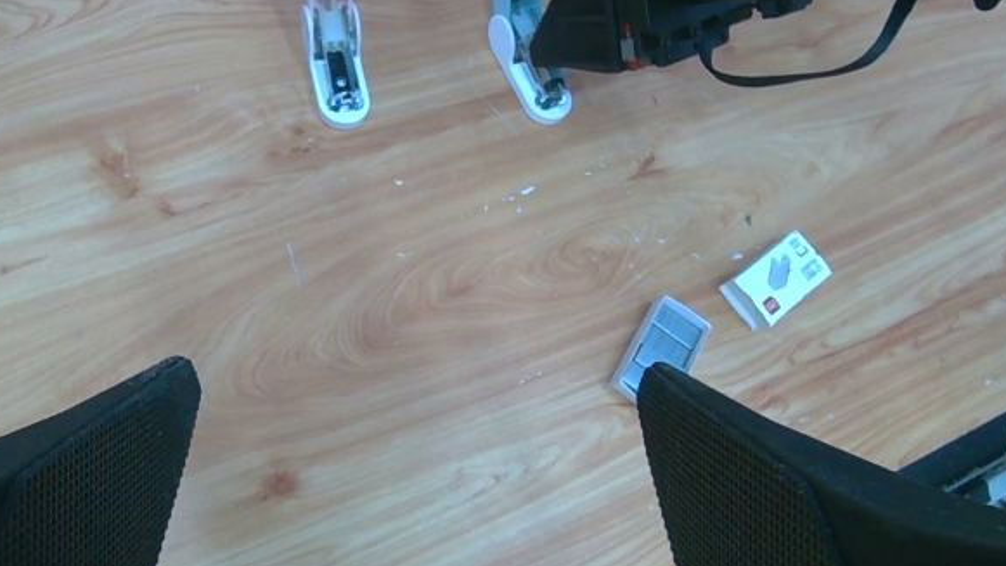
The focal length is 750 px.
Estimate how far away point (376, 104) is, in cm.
40.2
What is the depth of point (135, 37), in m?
0.387
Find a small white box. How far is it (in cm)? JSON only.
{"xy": [790, 270], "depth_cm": 40.1}
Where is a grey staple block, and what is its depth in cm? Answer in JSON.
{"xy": [672, 333], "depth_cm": 38.2}
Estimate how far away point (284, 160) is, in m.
0.382
